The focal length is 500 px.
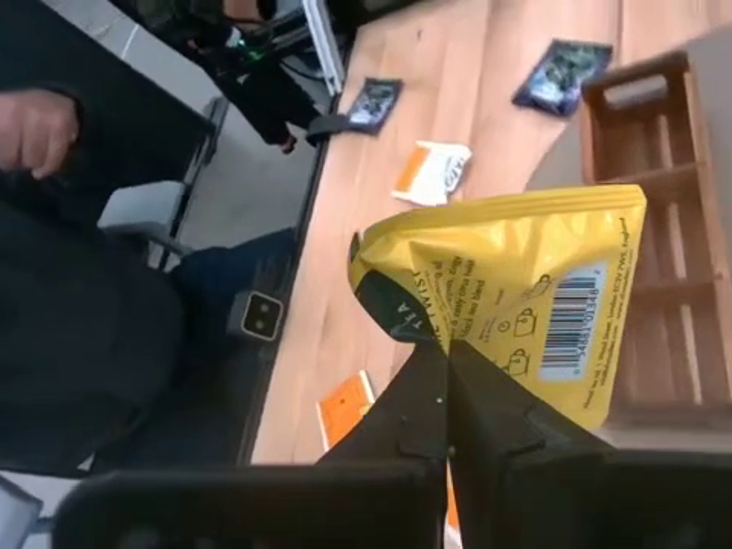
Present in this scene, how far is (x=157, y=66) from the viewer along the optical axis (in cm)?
305.8

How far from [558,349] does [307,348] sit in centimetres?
41.1

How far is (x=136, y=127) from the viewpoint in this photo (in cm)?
225.6

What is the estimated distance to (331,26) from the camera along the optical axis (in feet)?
2.161

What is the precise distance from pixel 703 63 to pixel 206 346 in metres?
0.761

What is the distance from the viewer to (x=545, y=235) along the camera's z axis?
0.347 ft

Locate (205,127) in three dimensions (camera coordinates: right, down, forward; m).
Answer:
(-0.801, -0.737, 2.526)

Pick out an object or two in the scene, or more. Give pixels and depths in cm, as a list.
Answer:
- yellow sachet (522, 298): 10.9 cm

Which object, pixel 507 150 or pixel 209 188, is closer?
pixel 507 150

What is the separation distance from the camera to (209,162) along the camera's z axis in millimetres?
2502

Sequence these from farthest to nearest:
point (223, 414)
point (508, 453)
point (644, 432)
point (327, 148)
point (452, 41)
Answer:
point (223, 414) > point (327, 148) > point (452, 41) > point (644, 432) > point (508, 453)

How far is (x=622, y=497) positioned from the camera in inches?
1.44

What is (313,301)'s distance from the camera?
53.1 centimetres

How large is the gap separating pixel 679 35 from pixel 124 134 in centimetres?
228.1

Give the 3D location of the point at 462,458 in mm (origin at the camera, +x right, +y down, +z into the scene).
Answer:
(16, 31, 82)

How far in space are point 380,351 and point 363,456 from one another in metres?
0.400

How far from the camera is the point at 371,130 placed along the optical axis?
57.6 centimetres

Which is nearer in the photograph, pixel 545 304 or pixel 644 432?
pixel 545 304
